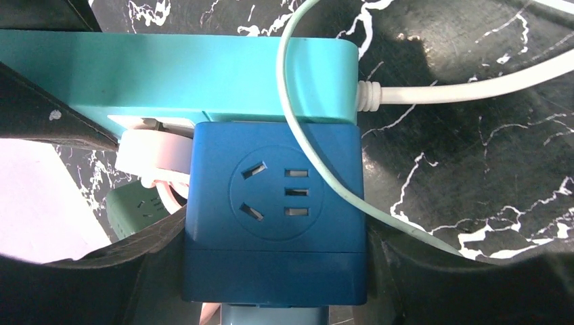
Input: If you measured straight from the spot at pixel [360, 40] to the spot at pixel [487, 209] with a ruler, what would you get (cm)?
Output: Roughly 11.3 cm.
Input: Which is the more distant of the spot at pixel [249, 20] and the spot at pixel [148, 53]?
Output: The spot at pixel [249, 20].
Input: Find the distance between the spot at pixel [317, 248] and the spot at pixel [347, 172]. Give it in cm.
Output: Around 2.7 cm.
